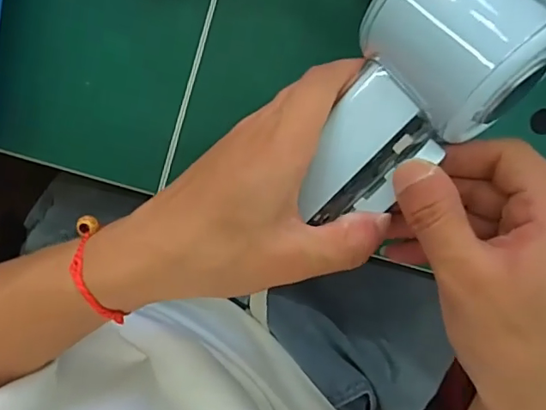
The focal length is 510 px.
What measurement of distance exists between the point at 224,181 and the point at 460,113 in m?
0.093

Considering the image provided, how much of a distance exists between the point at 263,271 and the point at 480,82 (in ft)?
0.342

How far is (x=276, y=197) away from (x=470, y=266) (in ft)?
0.251

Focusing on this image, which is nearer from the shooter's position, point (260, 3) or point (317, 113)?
point (317, 113)

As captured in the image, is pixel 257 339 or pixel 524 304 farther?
pixel 257 339

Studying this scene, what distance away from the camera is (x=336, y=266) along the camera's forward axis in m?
0.207

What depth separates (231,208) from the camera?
20.1 cm

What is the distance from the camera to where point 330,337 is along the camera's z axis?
0.389 metres

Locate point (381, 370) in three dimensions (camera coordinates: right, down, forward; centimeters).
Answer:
(8.8, 13.4, 41.5)

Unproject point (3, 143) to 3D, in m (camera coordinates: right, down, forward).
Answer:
(-0.149, -0.034, 0.282)

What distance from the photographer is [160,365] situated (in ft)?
0.942

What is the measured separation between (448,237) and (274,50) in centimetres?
17.1

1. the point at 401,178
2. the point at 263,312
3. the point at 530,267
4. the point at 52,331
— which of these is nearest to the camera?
the point at 530,267

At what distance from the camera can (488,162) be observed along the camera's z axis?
8.08 inches

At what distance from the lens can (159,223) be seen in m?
0.216

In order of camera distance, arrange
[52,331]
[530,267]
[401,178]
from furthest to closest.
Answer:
[52,331]
[401,178]
[530,267]

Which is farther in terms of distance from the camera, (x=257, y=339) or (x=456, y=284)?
(x=257, y=339)

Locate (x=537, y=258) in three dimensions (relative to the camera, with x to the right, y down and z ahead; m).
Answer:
(0.092, 0.019, 0.180)

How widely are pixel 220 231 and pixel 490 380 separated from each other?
11.6cm

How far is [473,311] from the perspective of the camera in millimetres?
189

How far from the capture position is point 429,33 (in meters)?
0.186

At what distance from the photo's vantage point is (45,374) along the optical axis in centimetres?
27.1
